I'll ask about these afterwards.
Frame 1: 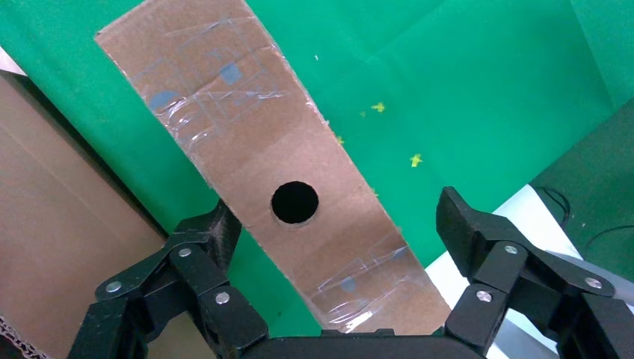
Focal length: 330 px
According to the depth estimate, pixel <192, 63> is 0.118 metres from the camera.
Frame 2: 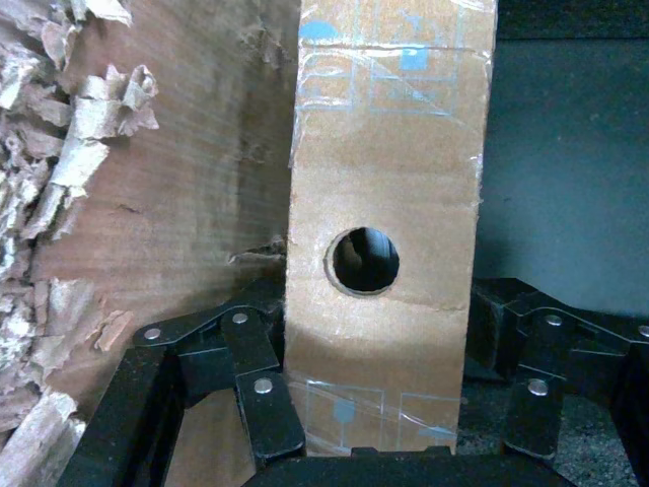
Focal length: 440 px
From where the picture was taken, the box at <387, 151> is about 0.116 metres away.
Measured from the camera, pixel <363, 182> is 0.118 metres away.
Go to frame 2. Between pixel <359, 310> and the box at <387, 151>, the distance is 0.043 metres.
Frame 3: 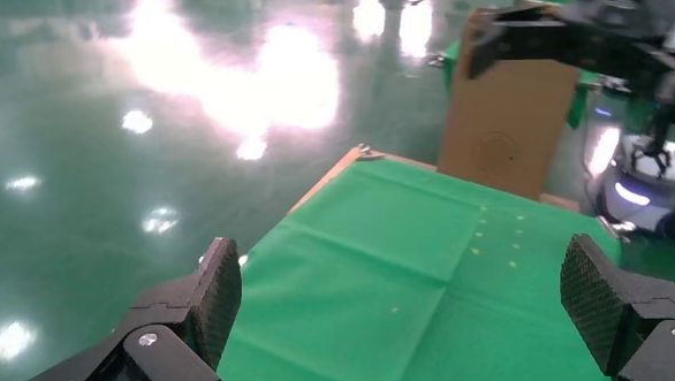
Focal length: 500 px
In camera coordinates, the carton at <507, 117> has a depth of 1.700 metres.
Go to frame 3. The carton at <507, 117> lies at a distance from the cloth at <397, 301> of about 1.128 metres.
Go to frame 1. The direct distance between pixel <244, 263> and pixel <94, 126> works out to 0.214 metres.
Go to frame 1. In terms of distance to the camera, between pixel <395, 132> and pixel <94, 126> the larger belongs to pixel <395, 132>.
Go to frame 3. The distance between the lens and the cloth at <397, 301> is 0.777 metres.
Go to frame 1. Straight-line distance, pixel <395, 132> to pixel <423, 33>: 0.120 metres.
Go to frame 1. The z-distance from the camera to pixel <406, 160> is 0.409 metres.
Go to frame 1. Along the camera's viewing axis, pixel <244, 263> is 0.387 metres out.
